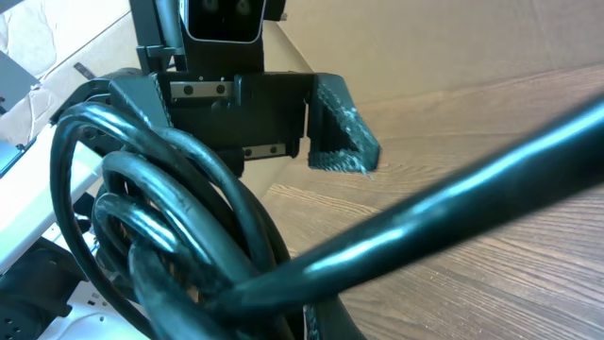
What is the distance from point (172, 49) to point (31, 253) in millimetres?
300

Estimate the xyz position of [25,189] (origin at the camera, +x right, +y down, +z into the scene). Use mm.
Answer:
(-239, 18, 265)

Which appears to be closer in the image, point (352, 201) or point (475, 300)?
point (475, 300)

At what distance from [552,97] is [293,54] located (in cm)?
76.6

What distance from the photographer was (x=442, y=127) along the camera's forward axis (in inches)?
26.97

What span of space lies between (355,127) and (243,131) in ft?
0.249

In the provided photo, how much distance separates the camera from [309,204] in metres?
0.840

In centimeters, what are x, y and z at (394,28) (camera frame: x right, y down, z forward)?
(22.7, -33.5, 73.1)

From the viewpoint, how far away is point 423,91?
2.717 ft

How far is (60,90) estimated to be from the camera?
2.533ft

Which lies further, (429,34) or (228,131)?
(429,34)

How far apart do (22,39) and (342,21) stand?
788mm

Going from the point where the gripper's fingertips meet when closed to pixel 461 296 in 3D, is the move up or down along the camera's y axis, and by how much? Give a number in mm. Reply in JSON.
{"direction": "down", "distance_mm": 141}

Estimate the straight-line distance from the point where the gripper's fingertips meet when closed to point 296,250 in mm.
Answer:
663

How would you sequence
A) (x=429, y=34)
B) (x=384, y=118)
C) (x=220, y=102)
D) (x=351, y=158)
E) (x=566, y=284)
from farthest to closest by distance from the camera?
(x=384, y=118)
(x=429, y=34)
(x=566, y=284)
(x=220, y=102)
(x=351, y=158)

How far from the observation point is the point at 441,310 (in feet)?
1.391

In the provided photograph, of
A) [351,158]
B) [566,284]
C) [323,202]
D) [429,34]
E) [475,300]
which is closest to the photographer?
[351,158]

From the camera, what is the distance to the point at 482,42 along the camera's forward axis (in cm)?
62.3

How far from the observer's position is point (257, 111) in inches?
7.82

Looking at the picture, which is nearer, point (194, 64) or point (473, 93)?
point (194, 64)

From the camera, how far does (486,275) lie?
415 mm

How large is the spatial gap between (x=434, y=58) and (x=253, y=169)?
643mm

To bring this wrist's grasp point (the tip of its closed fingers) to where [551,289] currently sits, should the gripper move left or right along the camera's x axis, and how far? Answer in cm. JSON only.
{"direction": "right", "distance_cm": 29.7}

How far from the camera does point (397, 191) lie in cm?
64.4

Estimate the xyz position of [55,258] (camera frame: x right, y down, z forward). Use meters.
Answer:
(-0.287, 0.105, 0.356)

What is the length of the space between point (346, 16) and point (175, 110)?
0.734 m

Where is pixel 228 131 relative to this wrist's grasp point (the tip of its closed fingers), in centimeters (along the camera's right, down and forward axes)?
(-4.5, -5.9, 10.4)
